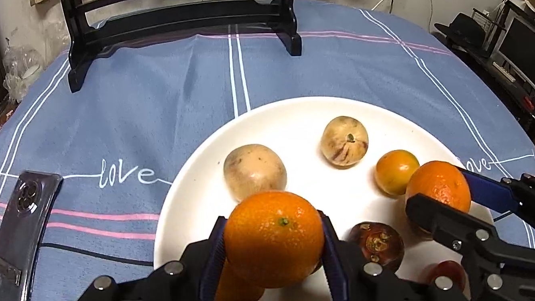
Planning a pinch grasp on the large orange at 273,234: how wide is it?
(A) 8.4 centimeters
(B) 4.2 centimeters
(B) 4.2 centimeters

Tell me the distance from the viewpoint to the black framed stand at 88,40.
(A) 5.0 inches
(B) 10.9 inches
(B) 10.9 inches

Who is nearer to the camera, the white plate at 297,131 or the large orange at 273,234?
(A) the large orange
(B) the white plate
(A) the large orange

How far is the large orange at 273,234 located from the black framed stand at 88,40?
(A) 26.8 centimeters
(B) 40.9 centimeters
(B) 40.9 centimeters

